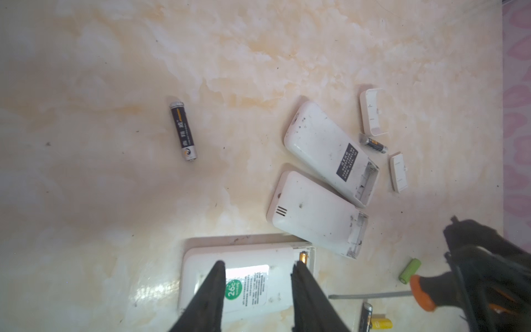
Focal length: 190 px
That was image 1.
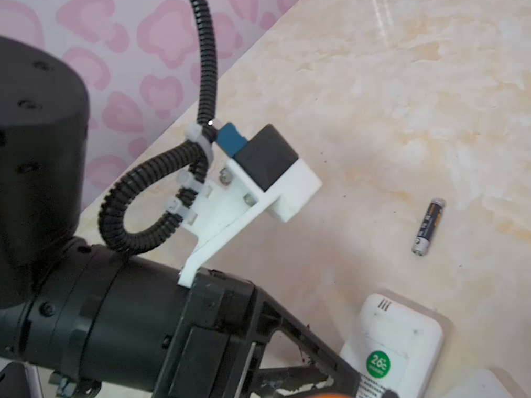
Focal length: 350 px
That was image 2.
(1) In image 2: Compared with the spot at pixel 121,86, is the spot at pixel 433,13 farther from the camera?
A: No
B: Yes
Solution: A
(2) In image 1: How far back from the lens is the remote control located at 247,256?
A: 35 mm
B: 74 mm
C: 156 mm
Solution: C
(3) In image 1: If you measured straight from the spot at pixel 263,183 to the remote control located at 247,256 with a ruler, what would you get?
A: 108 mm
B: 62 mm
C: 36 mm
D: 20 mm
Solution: B
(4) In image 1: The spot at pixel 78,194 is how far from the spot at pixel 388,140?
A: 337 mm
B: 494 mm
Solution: A
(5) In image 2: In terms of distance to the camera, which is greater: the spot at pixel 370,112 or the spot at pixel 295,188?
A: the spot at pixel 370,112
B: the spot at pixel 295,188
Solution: A
